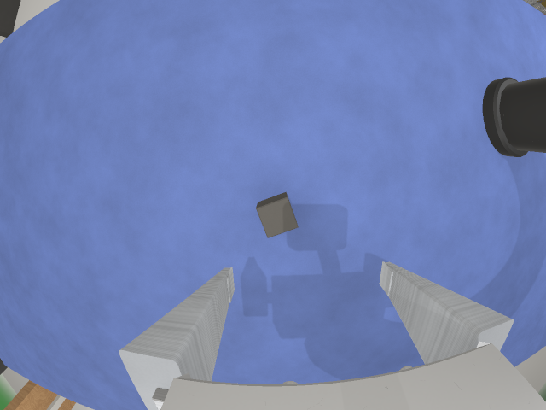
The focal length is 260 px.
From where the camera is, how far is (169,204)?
0.22 metres

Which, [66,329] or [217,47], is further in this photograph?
[66,329]

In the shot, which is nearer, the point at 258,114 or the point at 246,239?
the point at 258,114

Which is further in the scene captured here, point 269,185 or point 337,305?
point 337,305

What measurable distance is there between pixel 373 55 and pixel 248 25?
0.11 m

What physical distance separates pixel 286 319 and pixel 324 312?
0.129 ft

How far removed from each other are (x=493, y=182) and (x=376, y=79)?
17.8cm

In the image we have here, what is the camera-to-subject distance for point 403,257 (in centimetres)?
22.7

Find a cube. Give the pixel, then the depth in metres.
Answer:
(276, 214), 0.192 metres

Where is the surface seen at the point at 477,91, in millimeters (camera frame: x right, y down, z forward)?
(216, -119, 191)

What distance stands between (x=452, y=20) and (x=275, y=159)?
0.25 metres

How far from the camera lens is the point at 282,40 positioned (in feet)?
0.61

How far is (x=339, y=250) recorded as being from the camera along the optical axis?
0.737 feet

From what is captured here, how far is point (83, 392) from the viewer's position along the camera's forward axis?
29.0 cm

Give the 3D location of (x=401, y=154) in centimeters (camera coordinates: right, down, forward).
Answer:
(11.5, -4.5, 20.6)

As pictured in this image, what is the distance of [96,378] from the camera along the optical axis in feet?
0.90

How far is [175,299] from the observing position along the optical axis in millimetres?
237

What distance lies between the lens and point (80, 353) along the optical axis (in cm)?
26.4
